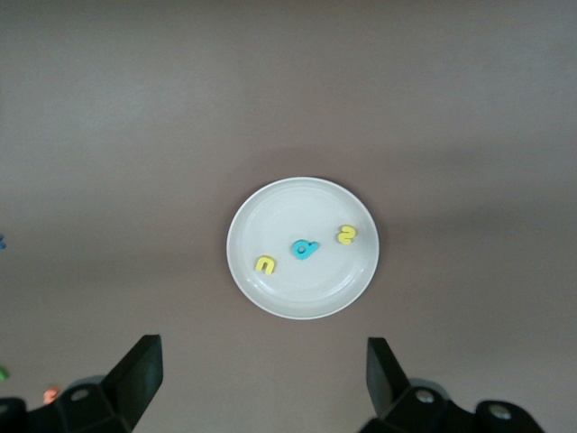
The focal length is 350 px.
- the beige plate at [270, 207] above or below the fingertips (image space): Above.
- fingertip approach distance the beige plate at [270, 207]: 30.7 cm.
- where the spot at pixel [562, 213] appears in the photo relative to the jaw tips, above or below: Above.
